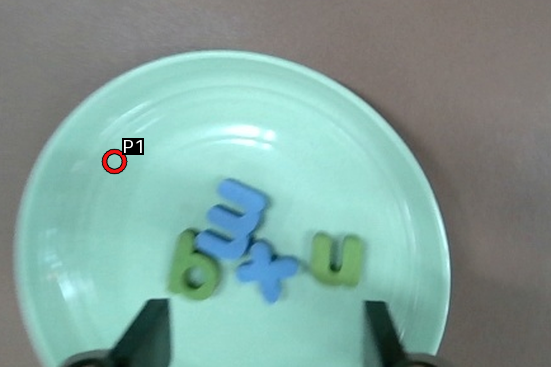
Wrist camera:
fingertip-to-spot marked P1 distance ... 4.9in
